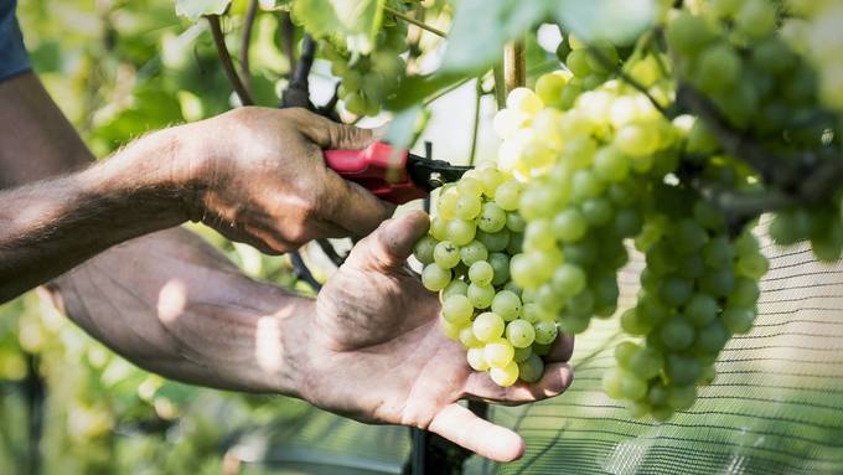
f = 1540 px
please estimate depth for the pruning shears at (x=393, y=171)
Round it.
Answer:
Close to 1.15 m.
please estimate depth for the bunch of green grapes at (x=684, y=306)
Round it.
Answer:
Close to 0.88 m.
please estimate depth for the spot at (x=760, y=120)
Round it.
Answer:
Close to 0.80 m.
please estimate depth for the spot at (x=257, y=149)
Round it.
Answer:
Close to 1.20 m.
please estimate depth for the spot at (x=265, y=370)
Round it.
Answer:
Close to 1.45 m.
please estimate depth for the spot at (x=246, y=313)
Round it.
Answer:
Close to 1.51 m.
